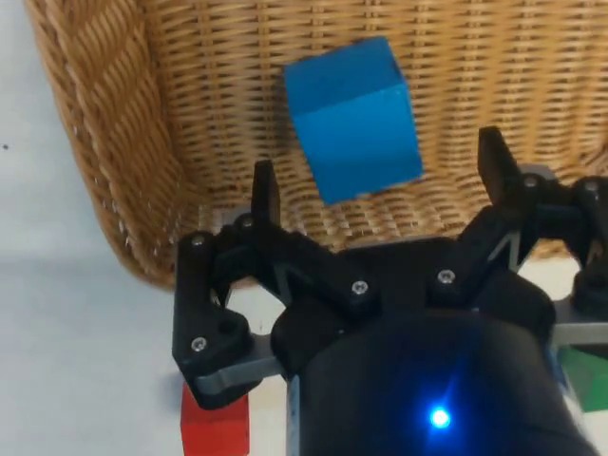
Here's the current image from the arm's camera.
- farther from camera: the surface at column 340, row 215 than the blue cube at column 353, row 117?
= yes
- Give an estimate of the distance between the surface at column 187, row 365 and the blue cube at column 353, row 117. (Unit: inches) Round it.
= 5
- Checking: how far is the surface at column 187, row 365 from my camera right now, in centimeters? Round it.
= 14
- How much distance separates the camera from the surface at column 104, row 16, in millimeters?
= 232
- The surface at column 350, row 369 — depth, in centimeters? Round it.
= 12
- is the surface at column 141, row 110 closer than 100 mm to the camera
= no
